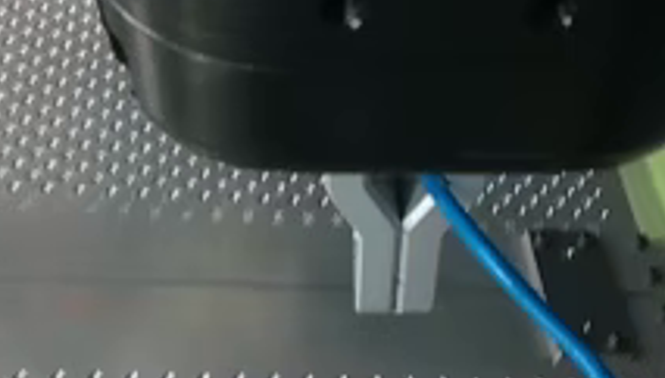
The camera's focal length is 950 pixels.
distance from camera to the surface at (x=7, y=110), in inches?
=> about 25.5 in
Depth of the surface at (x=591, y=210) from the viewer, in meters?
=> about 0.670 m
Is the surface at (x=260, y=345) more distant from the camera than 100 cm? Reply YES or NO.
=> NO
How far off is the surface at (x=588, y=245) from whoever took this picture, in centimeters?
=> about 64.1 cm
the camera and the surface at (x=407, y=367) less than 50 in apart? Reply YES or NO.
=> YES
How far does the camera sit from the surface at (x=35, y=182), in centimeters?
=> about 60.8 cm
